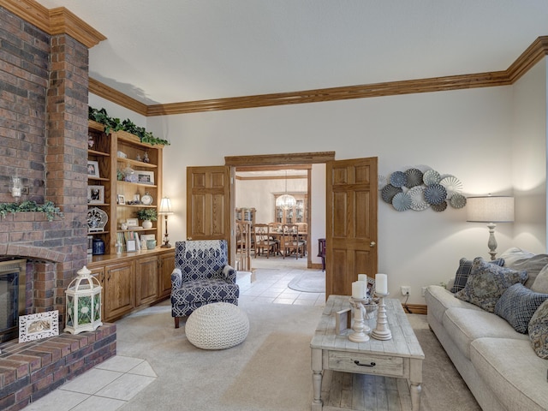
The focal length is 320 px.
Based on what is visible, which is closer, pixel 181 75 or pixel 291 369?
pixel 291 369

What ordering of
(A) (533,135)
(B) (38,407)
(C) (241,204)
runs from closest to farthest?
(B) (38,407)
(A) (533,135)
(C) (241,204)

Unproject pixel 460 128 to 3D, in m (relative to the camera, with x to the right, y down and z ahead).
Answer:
(2.39, -0.98, 4.16)

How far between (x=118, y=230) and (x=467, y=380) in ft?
13.5

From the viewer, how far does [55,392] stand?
2363 mm

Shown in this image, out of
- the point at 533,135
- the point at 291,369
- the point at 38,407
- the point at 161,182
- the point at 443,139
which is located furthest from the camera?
the point at 161,182

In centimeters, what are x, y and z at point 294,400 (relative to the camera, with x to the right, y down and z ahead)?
(15, 135, 226)

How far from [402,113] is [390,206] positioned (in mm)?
1259

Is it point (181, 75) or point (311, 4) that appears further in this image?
point (181, 75)

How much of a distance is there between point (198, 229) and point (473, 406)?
393 centimetres

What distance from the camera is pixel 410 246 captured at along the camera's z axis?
4.29 m

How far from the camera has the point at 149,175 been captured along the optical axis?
5.06m

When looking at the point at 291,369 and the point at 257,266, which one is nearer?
the point at 291,369

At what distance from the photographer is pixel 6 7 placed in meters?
2.59

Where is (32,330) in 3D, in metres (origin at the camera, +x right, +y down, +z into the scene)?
(-1.93, 1.00, 2.60)

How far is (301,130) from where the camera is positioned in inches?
185

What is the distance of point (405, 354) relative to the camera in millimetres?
1992

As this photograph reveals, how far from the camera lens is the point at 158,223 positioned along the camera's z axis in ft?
16.9

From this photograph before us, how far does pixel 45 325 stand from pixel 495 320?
11.5 feet

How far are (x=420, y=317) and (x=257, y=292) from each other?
2.48 m

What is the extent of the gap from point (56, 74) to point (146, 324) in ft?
9.01

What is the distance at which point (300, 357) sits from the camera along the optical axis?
2.92m

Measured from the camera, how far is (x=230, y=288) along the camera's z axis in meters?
3.73
